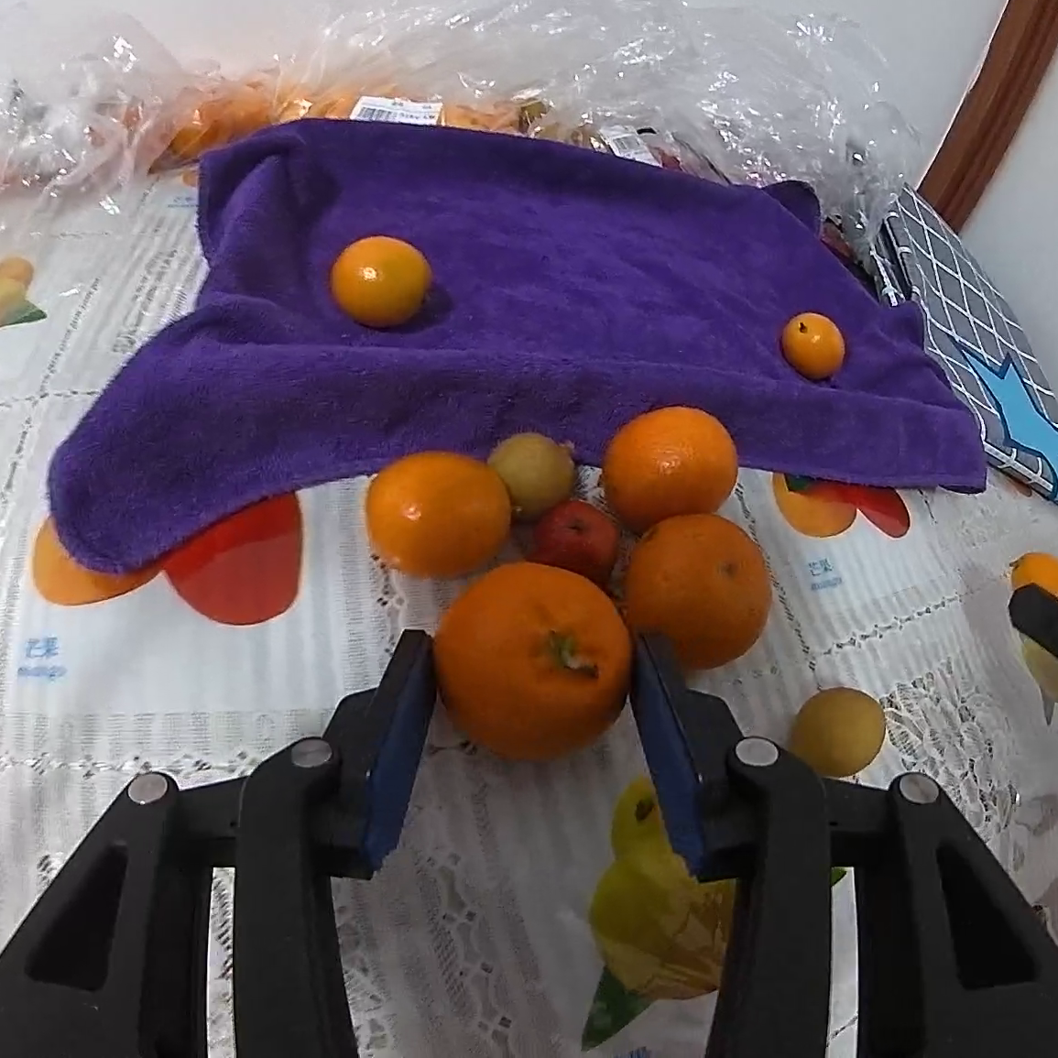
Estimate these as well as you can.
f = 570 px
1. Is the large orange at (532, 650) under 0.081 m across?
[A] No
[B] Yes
B
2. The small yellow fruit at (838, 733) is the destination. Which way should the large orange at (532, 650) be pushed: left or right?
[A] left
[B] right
B
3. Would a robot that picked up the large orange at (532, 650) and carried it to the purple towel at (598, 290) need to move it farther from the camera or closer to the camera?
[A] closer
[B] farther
B
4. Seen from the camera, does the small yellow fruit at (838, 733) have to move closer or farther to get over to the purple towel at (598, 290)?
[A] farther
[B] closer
A
